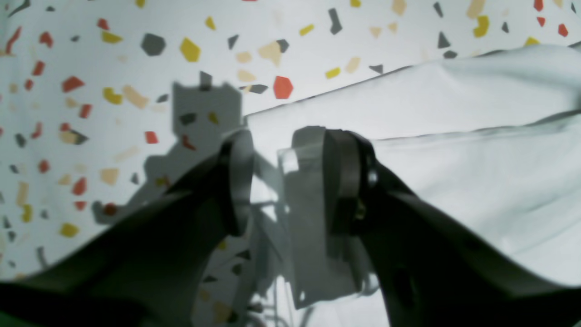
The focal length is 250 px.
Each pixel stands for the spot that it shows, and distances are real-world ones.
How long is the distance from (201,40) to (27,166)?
0.458 ft

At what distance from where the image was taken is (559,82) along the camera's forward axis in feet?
0.46

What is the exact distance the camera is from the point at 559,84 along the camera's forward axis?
14.2cm

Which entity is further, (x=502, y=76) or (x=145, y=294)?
(x=502, y=76)

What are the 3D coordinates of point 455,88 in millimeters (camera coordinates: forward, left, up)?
(144, -94, 45)

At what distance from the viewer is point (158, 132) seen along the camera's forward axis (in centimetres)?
15.4

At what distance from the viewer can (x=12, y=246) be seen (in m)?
0.16

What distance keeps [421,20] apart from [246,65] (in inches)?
4.18

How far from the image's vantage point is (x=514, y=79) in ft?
0.47

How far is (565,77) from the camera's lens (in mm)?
140

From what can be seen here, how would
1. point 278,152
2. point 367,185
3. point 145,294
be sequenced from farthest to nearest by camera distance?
point 278,152 → point 367,185 → point 145,294

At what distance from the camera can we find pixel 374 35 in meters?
0.14

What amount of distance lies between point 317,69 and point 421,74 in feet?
0.20

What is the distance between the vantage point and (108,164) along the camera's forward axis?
0.15 m

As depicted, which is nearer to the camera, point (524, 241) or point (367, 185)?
point (367, 185)

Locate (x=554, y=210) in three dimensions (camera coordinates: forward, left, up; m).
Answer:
(0.151, -0.162, -0.028)

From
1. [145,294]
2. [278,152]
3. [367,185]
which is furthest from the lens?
[278,152]

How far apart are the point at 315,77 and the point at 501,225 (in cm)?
14.9

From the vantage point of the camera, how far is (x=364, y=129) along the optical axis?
0.15 metres

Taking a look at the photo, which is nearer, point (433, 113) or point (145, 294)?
point (145, 294)

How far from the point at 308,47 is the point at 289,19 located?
0.02m

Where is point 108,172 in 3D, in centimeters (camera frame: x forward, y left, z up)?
(15.6, 11.9, -0.4)

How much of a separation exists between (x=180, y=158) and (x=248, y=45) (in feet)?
0.27
